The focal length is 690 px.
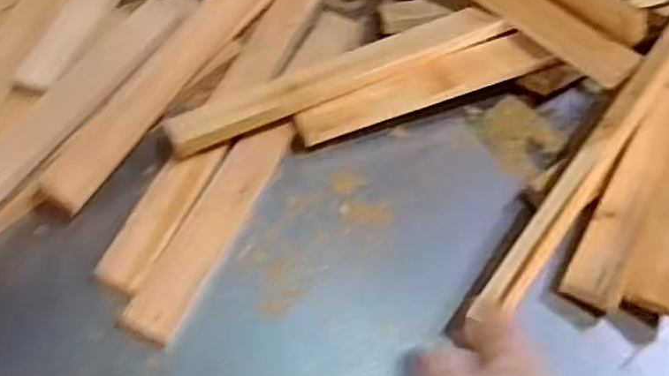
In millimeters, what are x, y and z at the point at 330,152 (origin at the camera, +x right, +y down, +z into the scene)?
(-8, -42, 799)

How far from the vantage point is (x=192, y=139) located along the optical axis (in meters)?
0.730

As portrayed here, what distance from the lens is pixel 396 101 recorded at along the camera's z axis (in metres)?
0.819

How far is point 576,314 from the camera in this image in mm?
732

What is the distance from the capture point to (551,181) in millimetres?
772

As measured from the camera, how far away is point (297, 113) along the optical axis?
788 millimetres

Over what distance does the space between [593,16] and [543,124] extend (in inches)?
5.32

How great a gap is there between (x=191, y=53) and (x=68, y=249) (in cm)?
27.5

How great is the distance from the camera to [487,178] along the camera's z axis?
2.700 feet

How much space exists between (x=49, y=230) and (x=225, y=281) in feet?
0.629

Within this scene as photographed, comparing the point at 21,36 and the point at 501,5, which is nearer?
the point at 21,36

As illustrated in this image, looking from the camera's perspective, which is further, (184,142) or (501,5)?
(501,5)

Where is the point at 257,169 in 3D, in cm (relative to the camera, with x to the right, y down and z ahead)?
(-8.6, -2.1, 75.7)

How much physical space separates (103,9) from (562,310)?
600 millimetres

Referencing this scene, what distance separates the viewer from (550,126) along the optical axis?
0.881m

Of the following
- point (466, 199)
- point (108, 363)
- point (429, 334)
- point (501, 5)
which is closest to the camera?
point (108, 363)

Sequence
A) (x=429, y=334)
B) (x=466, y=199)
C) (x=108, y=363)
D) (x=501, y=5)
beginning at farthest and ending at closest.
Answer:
(x=501, y=5) → (x=466, y=199) → (x=429, y=334) → (x=108, y=363)

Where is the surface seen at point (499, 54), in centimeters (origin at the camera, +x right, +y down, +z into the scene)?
(18.9, -16.1, 85.2)

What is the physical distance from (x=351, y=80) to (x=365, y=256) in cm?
21.3

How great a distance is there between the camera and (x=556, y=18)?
0.851 meters

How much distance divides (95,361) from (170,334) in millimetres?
72

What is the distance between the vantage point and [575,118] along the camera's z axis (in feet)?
2.947

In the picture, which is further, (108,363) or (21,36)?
(21,36)
